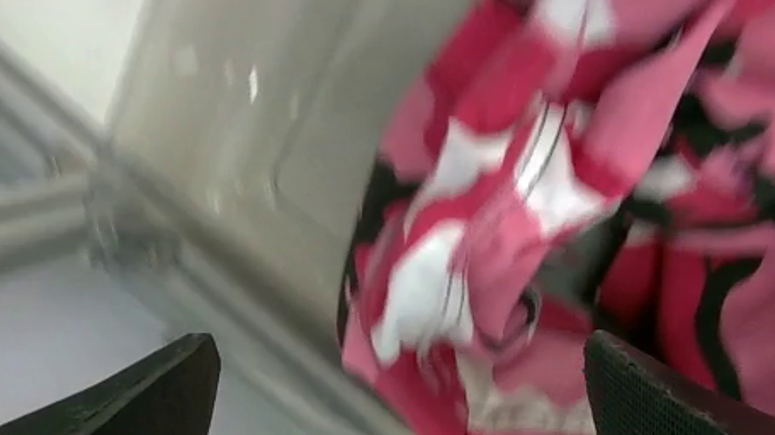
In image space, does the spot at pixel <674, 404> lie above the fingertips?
no
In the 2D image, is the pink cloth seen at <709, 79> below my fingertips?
no
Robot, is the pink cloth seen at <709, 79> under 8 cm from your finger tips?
no
